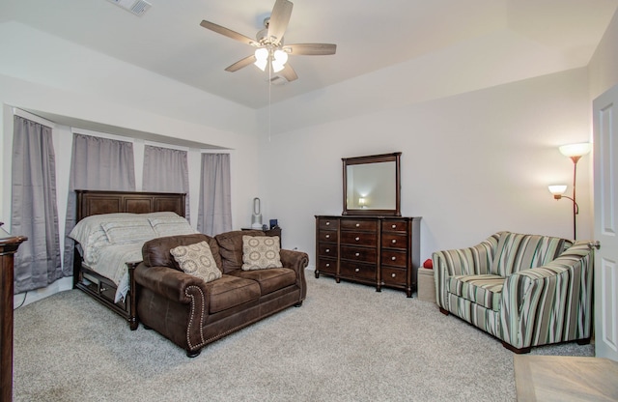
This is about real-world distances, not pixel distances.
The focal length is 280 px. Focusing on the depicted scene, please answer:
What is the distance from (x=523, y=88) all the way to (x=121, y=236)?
533 centimetres

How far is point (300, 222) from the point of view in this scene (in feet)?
17.8

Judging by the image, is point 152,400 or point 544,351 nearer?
point 152,400

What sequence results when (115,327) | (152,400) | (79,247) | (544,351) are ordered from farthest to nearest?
(79,247)
(115,327)
(544,351)
(152,400)

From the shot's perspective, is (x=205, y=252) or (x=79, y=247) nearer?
(x=205, y=252)

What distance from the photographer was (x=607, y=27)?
239cm

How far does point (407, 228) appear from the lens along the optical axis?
12.1 ft

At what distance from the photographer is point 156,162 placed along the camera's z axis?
4.88 meters

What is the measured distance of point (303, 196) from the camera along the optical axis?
5.38 m

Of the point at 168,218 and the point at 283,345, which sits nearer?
the point at 283,345

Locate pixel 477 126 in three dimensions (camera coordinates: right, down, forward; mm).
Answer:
(2188, -972, 3604)

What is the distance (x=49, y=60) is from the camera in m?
3.13

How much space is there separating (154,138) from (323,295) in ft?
12.2

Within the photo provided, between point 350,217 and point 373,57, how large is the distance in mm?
2169

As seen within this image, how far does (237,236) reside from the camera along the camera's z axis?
3545mm

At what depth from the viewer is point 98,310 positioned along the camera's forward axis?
3.24 metres

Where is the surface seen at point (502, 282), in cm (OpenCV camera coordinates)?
(190, 80, 272)

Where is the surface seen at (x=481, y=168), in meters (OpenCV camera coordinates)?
(2.22, -0.42, 3.58)

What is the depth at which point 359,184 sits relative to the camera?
4527 mm

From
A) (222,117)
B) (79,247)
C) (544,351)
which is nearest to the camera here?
(544,351)

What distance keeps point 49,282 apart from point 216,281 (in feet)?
8.60

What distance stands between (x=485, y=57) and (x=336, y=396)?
3712mm

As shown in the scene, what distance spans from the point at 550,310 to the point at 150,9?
14.4 feet
